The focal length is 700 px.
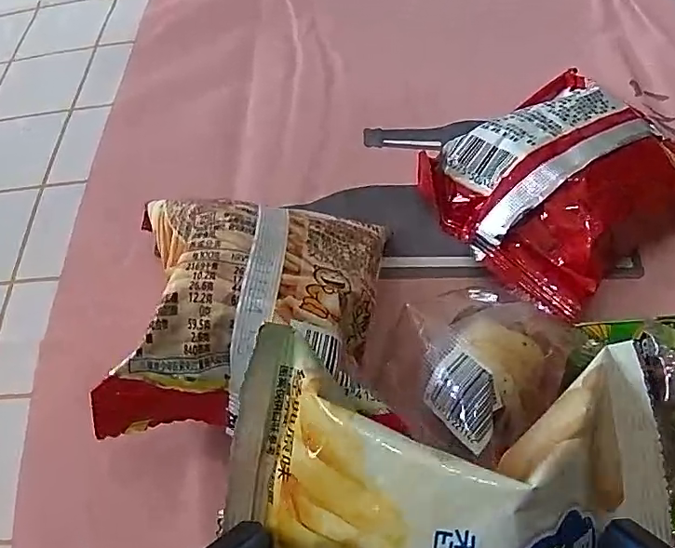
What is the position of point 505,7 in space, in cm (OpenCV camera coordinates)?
(8.3, -14.2, 34.0)

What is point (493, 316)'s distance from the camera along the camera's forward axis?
187 millimetres

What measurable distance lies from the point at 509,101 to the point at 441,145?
4.5 centimetres

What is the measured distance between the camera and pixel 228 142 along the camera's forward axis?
10.93 inches

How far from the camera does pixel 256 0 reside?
34.4 centimetres

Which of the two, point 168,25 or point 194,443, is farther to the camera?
point 168,25

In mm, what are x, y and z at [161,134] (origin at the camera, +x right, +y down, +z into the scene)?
(-74, -59, 282)

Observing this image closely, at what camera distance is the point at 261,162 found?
0.883ft

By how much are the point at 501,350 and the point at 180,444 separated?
0.097m

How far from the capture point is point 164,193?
0.261m

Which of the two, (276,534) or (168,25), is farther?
(168,25)

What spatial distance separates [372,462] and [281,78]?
0.219 m

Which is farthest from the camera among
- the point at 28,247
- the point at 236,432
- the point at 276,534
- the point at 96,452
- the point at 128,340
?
the point at 28,247

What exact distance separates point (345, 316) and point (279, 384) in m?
0.030

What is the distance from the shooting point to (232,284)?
0.573 feet

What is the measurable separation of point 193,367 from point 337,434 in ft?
0.174

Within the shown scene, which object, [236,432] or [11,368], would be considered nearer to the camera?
[236,432]

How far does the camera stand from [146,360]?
166mm

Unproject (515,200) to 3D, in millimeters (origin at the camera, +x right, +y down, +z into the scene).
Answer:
(59, -25, 227)

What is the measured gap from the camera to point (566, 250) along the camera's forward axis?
223 mm

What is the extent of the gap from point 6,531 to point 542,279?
18.7 centimetres

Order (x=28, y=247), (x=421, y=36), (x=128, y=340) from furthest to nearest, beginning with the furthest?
(x=421, y=36) → (x=28, y=247) → (x=128, y=340)

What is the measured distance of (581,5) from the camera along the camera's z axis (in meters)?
0.346
